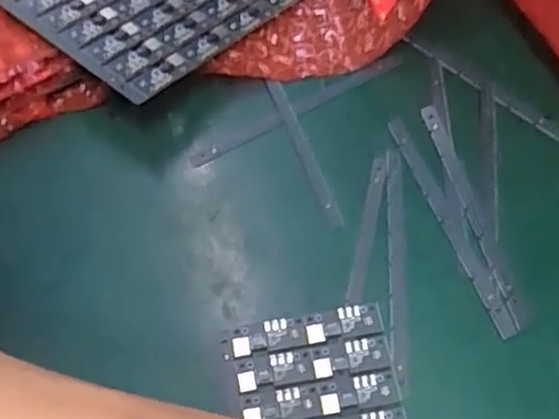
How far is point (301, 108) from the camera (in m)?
0.274
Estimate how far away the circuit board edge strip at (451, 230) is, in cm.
24.9
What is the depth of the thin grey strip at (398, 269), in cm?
24.4
